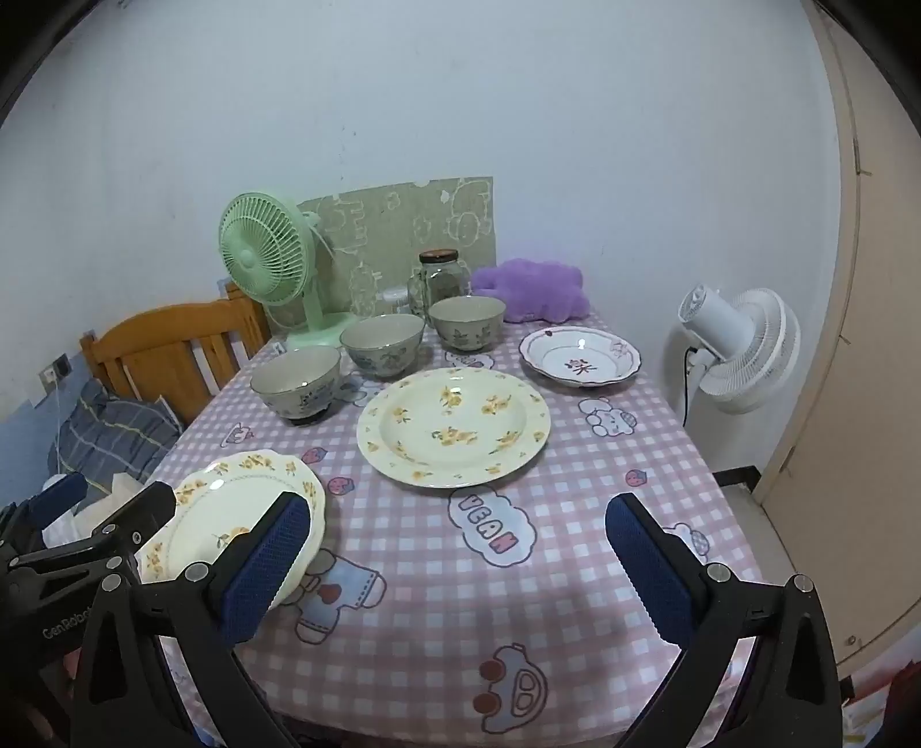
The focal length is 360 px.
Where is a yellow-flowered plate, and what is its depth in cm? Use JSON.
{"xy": [442, 427], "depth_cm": 40.2}
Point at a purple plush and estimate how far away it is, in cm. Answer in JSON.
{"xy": [532, 289], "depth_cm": 62.0}
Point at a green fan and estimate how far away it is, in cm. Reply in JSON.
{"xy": [263, 235], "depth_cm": 45.0}
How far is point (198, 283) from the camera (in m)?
0.704
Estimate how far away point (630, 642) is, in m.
0.182
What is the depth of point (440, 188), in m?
0.610
